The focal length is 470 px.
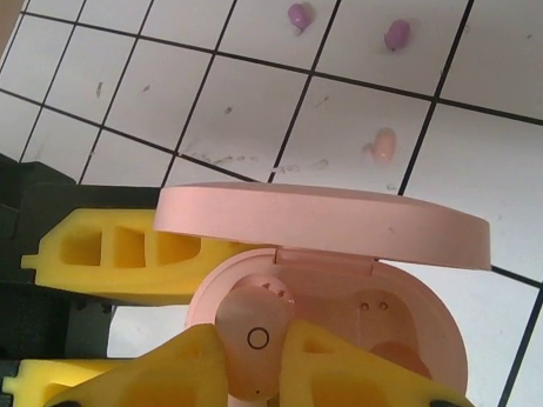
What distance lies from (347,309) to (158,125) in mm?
366

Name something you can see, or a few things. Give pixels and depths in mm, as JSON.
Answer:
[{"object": "lid", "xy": [327, 227], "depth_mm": 67}, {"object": "white-tiled desk", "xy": [161, 0], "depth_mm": 457}, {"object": "charging case", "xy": [389, 322], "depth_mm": 101}]

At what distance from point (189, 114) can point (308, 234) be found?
372 millimetres

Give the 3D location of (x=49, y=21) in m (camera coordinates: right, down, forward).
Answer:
(-0.262, -0.215, 0.522)

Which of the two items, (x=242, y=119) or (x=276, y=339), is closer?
(x=276, y=339)

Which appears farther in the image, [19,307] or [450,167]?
[450,167]

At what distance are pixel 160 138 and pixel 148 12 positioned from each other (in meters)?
0.141

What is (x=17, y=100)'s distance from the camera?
521 millimetres

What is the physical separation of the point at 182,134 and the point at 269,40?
0.114m

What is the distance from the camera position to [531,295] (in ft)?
0.972

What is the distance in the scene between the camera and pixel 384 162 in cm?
34.4

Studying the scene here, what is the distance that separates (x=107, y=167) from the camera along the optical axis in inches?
17.65

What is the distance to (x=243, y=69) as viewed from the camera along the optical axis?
40.4cm

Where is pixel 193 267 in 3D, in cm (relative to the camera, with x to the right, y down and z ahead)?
(-1.9, 1.5, 11.2)

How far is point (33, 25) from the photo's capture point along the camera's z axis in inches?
20.97

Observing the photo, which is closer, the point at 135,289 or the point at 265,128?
the point at 135,289

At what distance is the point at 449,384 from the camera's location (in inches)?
3.75

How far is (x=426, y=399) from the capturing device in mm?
65
